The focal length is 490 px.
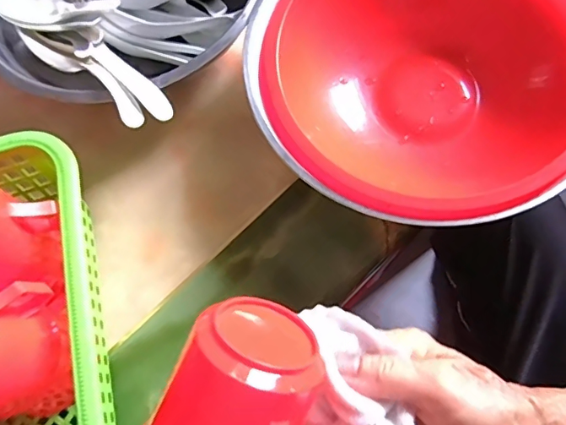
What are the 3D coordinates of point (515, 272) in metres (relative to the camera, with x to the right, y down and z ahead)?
(0.217, 0.056, 0.433)

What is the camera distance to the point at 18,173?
15.91 inches

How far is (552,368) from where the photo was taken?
16.44 inches

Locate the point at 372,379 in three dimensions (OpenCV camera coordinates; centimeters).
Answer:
(4.5, 8.3, 24.5)

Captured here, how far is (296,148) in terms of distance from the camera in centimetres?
34.4

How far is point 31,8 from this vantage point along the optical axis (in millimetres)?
453

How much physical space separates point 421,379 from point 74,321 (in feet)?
0.705

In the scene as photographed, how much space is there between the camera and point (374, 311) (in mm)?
839

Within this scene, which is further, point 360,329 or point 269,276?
point 269,276

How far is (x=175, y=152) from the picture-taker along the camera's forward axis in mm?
441

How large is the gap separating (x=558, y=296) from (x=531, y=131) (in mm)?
166

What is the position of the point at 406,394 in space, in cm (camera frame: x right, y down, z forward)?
(6.2, 8.9, 23.9)

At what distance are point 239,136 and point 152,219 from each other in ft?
0.328

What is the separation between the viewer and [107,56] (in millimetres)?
420

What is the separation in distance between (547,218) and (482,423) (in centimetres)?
27.0

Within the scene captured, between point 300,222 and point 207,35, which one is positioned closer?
point 300,222

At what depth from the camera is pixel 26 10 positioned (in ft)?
1.482

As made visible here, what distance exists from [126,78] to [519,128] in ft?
1.005

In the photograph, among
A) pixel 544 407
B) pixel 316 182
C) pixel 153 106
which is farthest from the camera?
pixel 153 106

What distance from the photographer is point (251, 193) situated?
0.417m

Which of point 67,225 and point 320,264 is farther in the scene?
point 320,264

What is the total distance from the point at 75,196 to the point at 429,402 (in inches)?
10.51

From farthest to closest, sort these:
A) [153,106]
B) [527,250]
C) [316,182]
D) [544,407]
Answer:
[527,250], [153,106], [316,182], [544,407]
